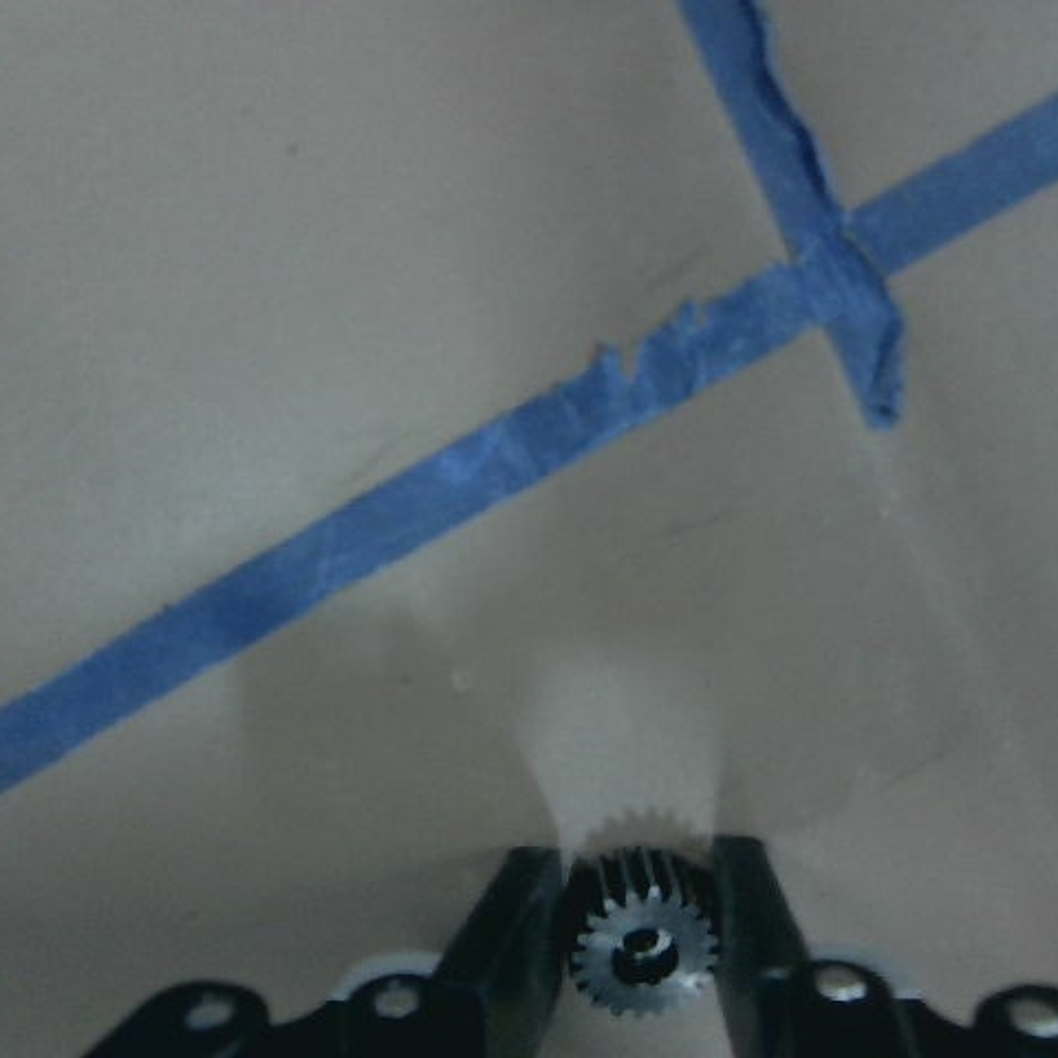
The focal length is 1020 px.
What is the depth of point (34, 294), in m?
0.124
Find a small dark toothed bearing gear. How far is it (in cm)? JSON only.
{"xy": [642, 946], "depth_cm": 14.7}
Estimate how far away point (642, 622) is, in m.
0.142
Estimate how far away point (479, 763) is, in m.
0.145
